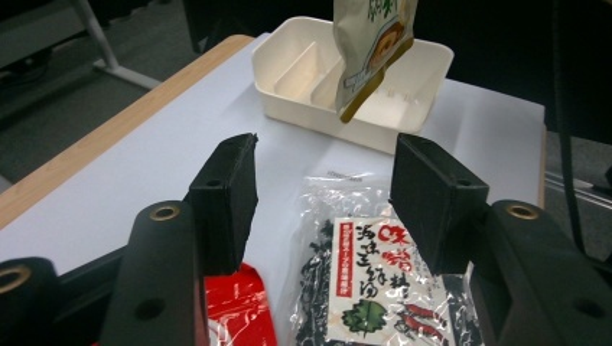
Find the depth of the seaweed bag near x=376, y=278. (Unit: centimeters) Round it. Don't use digits. Answer: Twenty-seven centimetres.
Is point x=484, y=225 less than 5 centimetres out from the lens? Answer: No.
Tell me how far into the scene point x=55, y=136 sits, measured from the camera. (Unit: centimeters) Round it. Don't use digits. Answer: One hundred forty centimetres.
